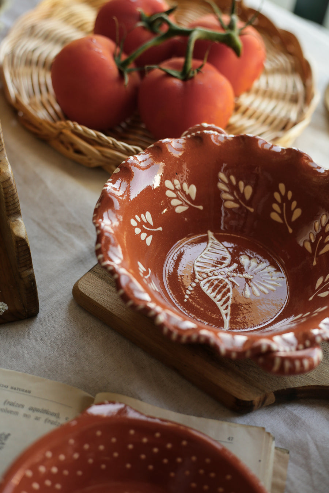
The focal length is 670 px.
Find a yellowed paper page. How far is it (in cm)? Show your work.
Location: (217, 431)
Edges: (97, 394), (272, 457)
Size in the image = √((272 - 97)² + (457 - 394)²) = 186 px
True size ≈ 11.6 cm
Distance = focal length × true size / size in the image = 670 × 11.6 / 186 = 41.8 cm
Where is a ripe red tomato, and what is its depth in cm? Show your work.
Location: (184, 99)
Edges: (138, 105), (233, 93)
Size in the image = √((233 - 138)² + (105 - 93)²) = 96 px
True size ≈ 7.6 cm
Distance = focal length × true size / size in the image = 670 × 7.6 / 96 = 53.0 cm
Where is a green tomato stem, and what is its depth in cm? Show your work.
Location: (180, 31)
Edges: (119, 54), (238, 35)
Size in the image = √((238 - 119)² + (54 - 35)²) = 121 px
True size ≈ 10.1 cm
Distance = focal length × true size / size in the image = 670 × 10.1 / 121 = 55.9 cm
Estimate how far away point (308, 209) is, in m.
0.472
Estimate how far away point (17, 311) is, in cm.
45.7
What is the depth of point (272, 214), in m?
0.489
